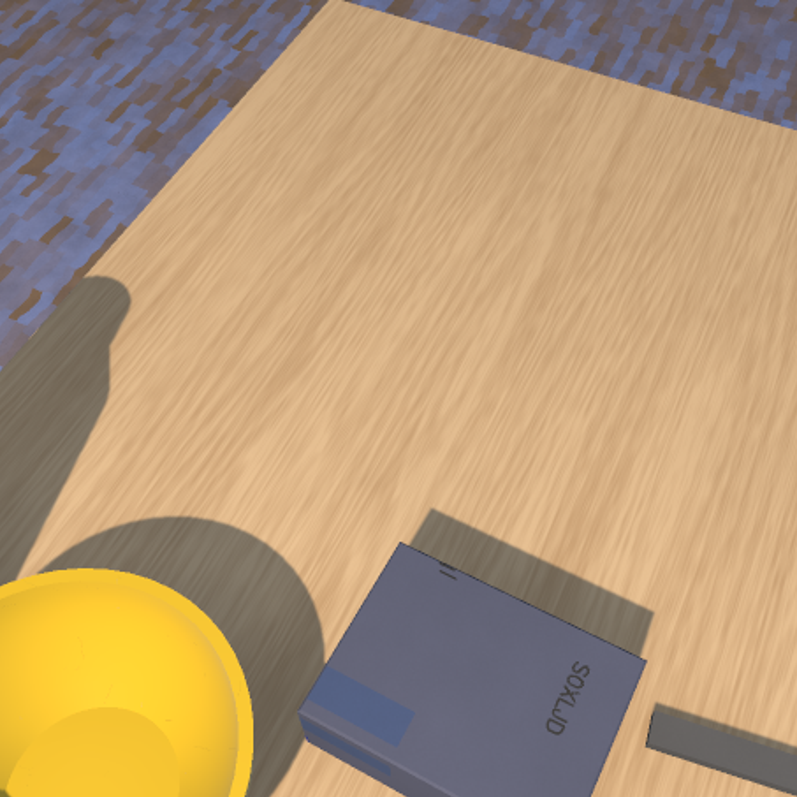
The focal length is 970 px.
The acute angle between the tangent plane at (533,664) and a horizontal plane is 0°.
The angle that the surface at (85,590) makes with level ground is 80°.
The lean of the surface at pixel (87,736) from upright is 90°.
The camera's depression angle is 55°.
